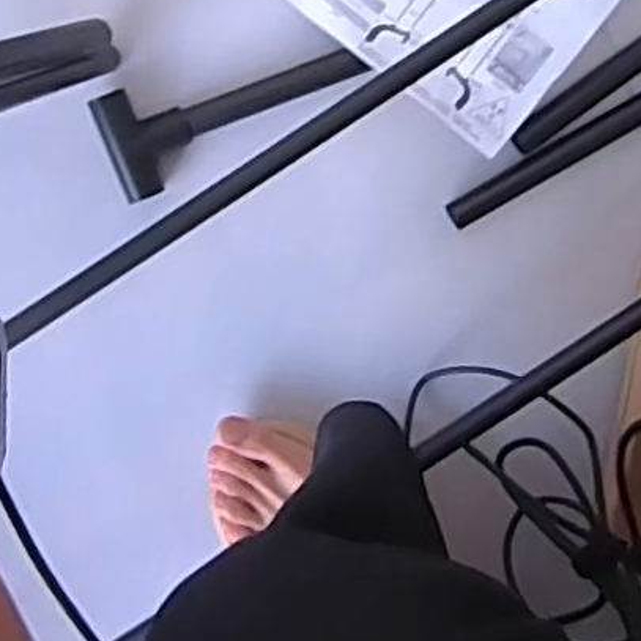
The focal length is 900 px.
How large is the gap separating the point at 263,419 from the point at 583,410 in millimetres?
232

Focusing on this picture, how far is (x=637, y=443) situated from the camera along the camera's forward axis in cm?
67.0

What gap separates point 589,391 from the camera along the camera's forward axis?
26.48 inches

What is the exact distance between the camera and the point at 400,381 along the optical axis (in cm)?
66.6

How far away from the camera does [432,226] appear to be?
0.648 meters

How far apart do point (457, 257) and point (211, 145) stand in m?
0.192

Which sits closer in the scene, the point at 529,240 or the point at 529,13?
the point at 529,13

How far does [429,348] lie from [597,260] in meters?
0.136

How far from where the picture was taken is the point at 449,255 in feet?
2.130

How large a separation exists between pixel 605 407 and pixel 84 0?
0.468 meters

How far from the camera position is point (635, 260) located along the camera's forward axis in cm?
65.4

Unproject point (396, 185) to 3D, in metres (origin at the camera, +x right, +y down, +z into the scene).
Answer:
(0.054, -0.099, 0.648)

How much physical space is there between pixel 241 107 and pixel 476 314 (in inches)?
8.73

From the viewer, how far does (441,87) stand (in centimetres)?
59.4

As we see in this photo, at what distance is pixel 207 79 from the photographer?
0.620 metres

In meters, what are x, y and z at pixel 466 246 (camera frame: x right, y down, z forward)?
(0.104, -0.054, 0.647)

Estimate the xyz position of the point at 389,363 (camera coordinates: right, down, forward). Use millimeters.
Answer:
(50, 29, 669)

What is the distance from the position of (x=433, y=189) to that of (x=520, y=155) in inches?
2.55

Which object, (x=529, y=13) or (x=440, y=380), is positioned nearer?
(x=529, y=13)

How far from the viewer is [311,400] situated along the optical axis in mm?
681
